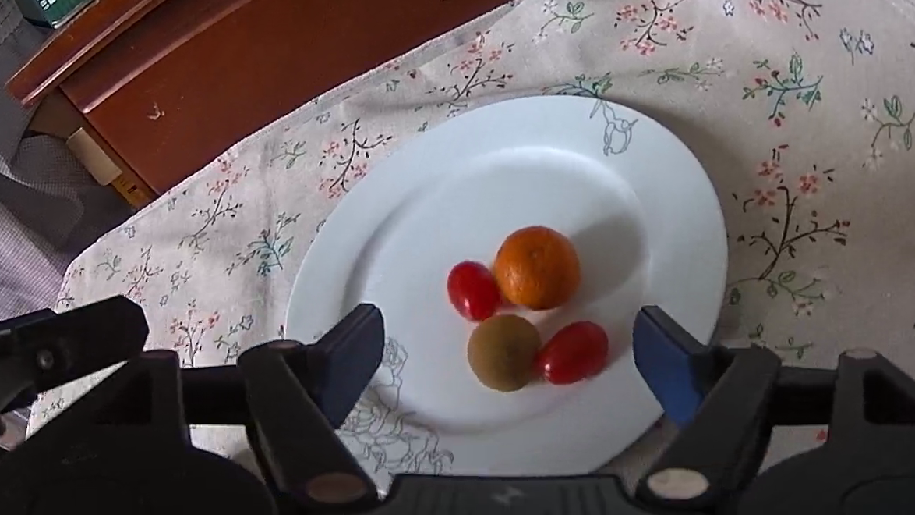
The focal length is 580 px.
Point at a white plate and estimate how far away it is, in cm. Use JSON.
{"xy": [678, 186], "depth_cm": 23.6}
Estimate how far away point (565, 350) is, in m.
0.200
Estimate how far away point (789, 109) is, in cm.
25.2
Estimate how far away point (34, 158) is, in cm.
47.7
